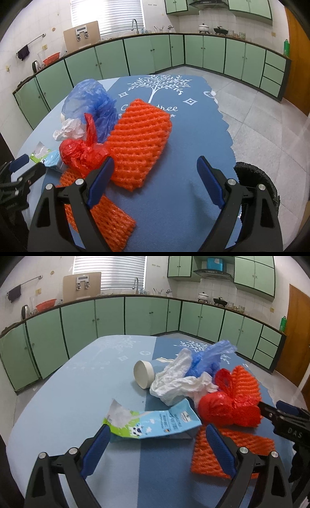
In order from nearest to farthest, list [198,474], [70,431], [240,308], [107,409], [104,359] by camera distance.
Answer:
[198,474], [70,431], [107,409], [104,359], [240,308]

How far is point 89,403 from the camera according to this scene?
0.635ft

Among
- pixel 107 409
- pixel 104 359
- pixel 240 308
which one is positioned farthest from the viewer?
pixel 240 308

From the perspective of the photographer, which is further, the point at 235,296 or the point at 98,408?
the point at 235,296

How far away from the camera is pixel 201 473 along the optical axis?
0.349ft

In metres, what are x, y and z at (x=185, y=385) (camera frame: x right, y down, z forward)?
(0.042, 0.005, 0.169)

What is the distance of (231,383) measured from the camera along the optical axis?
171 mm

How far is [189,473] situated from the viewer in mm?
113

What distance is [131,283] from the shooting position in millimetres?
1744

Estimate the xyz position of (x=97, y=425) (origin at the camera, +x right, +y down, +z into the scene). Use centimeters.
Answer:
(-8.5, 6.2, 16.2)

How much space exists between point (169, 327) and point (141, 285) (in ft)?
3.54

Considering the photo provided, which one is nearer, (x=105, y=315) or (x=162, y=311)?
(x=105, y=315)

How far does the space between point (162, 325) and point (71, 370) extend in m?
2.16

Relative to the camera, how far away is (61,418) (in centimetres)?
16.1

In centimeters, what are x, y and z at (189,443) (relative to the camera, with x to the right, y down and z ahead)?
(4.5, 8.0, 14.7)

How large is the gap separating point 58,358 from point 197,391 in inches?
61.57

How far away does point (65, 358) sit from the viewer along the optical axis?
120.5 centimetres

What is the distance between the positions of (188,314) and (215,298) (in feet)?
2.65

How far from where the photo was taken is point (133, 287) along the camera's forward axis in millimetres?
1691

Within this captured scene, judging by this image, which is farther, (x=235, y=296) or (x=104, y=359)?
(x=235, y=296)

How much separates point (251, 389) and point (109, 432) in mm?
233

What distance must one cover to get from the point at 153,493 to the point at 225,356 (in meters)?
0.45

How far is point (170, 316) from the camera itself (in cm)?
216.4
